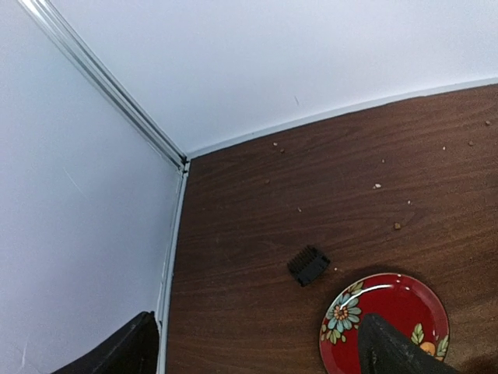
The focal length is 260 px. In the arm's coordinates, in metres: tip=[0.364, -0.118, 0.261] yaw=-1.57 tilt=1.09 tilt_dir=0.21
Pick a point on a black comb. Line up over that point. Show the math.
Black comb: pixel (310, 262)
Going straight down, the gripper lands at: (331, 347)
Error right in the picture ≈ -0.019 m
Error up in the picture ≈ 0.116 m
Picture right, in the arm's axes = (cos(yaw), sin(yaw)) = (cos(-1.57), sin(-1.57)) = (0.001, -1.000)
Picture up, in the arm's axes = (-sin(yaw), cos(yaw)) = (1.000, 0.001)
Move = error right * picture right + error up * picture up = -0.019 * (0.001, -1.000) + 0.116 * (1.000, 0.001) = (0.116, 0.019) m
Target = tip + move = (0.364, -0.118) + (0.116, 0.019) = (0.480, -0.099) m
Distance to move = sqrt(0.116^2 + 0.019^2) = 0.118 m
Lined up to begin with (within 0.02 m)? 0.118 >= 0.02, so no
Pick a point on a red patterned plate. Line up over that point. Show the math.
Red patterned plate: pixel (401, 299)
Going straight down, the gripper lands at: (331, 347)
Error right in the picture ≈ 0.093 m
Error up in the picture ≈ 0.045 m
Picture right, in the arm's axes = (cos(yaw), sin(yaw)) = (cos(-1.57), sin(-1.57)) = (0.001, -1.000)
Picture up, in the arm's axes = (-sin(yaw), cos(yaw)) = (1.000, 0.001)
Move = error right * picture right + error up * picture up = 0.093 * (0.001, -1.000) + 0.045 * (1.000, 0.001) = (0.045, -0.093) m
Target = tip + move = (0.364, -0.118) + (0.045, -0.093) = (0.409, -0.211) m
Distance to move = sqrt(0.045^2 + (-0.093)^2) = 0.103 m
Lined up to begin with (within 0.02 m)? 0.103 >= 0.02, so no
